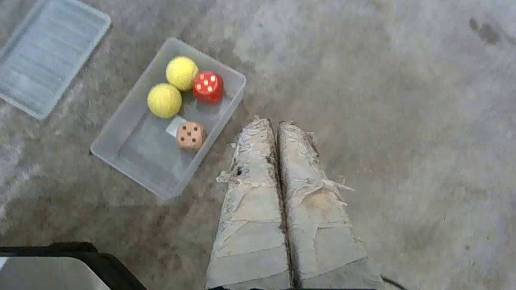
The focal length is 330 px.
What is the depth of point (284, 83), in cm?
68.9
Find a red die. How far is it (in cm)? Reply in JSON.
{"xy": [208, 86], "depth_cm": 63.6}
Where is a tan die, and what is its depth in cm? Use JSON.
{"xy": [190, 135], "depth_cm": 61.7}
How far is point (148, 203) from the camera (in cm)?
64.8
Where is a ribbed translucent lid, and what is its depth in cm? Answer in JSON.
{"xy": [45, 52], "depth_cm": 73.6}
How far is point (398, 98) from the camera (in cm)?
67.1
